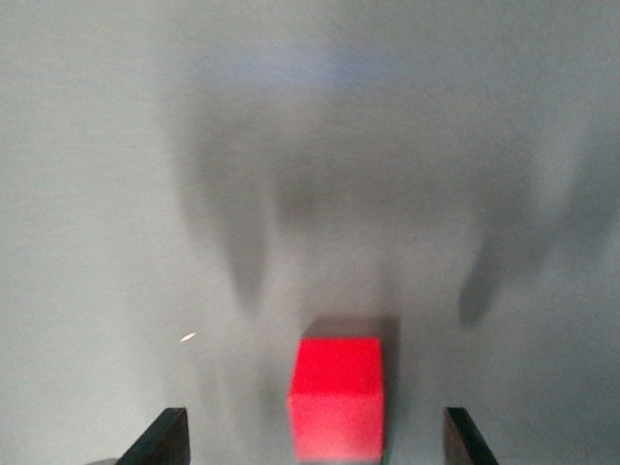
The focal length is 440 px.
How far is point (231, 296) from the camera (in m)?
0.172
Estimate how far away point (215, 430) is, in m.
0.208
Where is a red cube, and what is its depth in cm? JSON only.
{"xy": [336, 400], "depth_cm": 14.7}
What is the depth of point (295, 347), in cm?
18.2
